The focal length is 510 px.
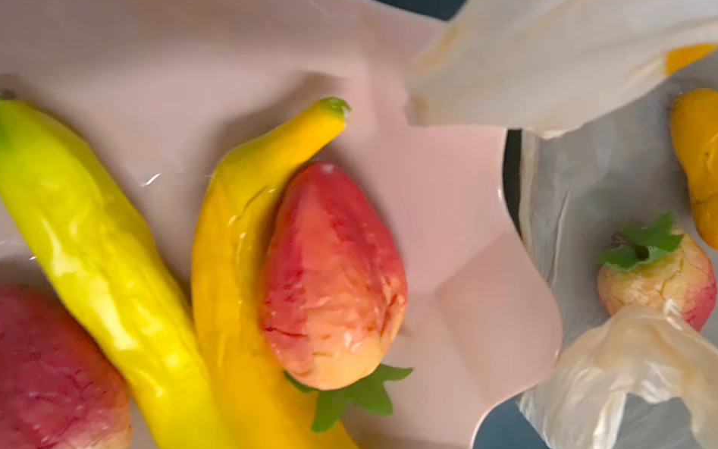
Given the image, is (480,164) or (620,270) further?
(620,270)

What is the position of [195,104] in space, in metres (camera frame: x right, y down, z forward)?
(-0.054, -0.039, 0.194)

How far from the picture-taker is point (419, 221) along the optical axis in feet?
0.651

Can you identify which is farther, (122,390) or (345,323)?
(122,390)

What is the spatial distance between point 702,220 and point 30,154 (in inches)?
10.07

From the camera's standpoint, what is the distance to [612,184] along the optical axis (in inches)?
8.89

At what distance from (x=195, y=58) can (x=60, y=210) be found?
60 millimetres

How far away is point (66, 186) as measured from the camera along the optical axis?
0.180m

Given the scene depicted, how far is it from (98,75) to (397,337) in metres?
0.136

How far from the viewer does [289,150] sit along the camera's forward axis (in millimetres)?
179

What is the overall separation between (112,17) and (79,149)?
40mm

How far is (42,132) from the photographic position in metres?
0.177

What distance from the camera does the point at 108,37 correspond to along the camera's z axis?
0.176 m

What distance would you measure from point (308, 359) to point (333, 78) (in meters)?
0.089

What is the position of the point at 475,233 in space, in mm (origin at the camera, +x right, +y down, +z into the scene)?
(45, 3, 188)

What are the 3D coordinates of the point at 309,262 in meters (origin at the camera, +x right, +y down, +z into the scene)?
(-0.014, 0.011, 0.171)

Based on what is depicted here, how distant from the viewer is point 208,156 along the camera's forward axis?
204 millimetres

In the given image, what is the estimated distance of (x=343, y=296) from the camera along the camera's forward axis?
0.170 metres

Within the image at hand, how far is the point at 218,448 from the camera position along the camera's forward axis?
210 millimetres

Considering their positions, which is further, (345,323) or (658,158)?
(658,158)

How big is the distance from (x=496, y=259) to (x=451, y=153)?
0.043m
